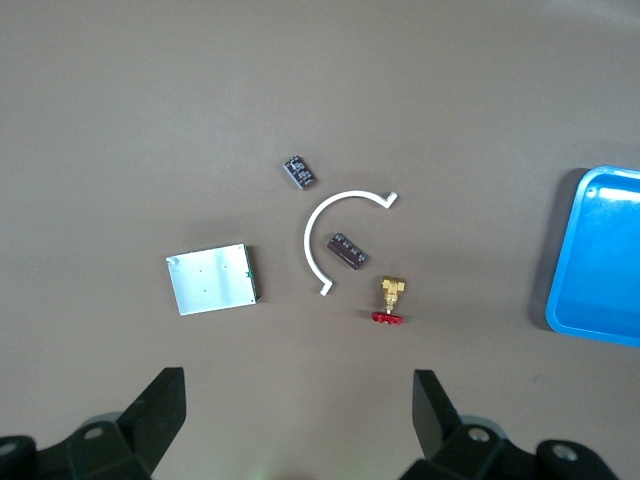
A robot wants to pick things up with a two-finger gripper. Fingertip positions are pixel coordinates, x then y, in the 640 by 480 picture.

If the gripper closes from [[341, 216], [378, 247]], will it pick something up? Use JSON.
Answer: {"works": false, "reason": "misses"}

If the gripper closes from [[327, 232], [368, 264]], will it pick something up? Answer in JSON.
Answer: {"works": true}

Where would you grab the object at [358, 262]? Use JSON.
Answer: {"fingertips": [[336, 261], [357, 238]]}

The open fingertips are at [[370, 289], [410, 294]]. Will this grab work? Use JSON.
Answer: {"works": true}

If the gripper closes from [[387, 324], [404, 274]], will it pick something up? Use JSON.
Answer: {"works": true}

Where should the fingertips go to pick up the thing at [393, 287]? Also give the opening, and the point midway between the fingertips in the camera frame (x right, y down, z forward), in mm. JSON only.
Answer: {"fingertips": [[376, 296], [400, 299]], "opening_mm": 39, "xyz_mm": [108, 89, 638]}

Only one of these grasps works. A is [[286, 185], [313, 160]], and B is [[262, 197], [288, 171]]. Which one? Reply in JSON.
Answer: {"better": "A", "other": "finger_hits_object"}

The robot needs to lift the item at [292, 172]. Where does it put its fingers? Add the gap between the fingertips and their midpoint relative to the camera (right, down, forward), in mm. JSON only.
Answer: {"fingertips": [[288, 182], [312, 163]], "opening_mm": 49, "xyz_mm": [-37, -115, 622]}

